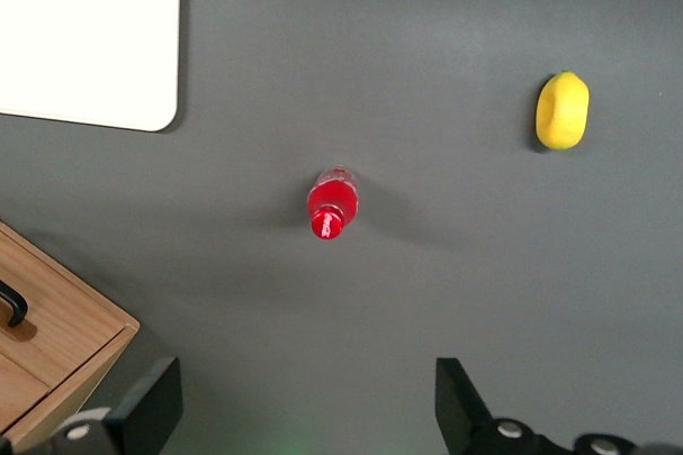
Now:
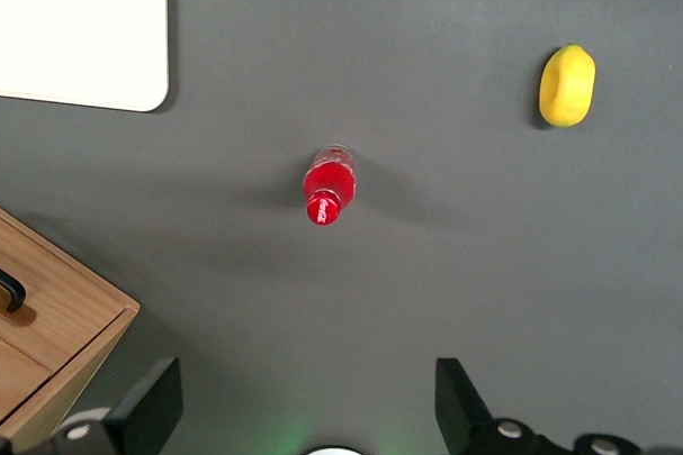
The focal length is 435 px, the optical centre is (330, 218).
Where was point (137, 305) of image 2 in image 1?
[137, 323]
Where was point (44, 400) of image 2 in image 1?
[41, 416]
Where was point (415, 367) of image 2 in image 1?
[416, 390]
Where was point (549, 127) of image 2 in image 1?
[546, 150]
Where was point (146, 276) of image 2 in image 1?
[147, 294]
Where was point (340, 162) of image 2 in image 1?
[343, 180]
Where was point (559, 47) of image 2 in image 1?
[554, 74]
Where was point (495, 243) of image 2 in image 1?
[495, 263]
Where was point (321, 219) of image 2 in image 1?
[325, 233]
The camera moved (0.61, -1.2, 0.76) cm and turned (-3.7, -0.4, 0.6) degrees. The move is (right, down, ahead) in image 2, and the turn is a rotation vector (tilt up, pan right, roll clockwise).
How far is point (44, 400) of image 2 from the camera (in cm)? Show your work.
Same point in image 1: (41, 416)
Lens distortion: small
Corrected for the turn = (41, 416) rotated by (3.7, 0.4, -0.6) degrees = (55, 385)
Disparity in y = 385 - 400 = -15 px
Pixels from centre = 385 - 218 = 167 px
Depth = (focal length * move down - pixels from centre * move ahead) / disparity = (435 * (-1.2) - 167 * 0.76) / (-15) = (-522 - 126.92) / (-15) = -648.92 / (-15) = 43.3 cm
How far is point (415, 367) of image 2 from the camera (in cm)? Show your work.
Same point in image 1: (416, 390)
Lens distortion: small
Corrected for the turn = (416, 390) rotated by (3.7, 0.4, -0.6) degrees = (419, 358)
Disparity in y = 358 - 367 = -9 px, too small to triangulate
Estimated depth ≈ 63.0 cm
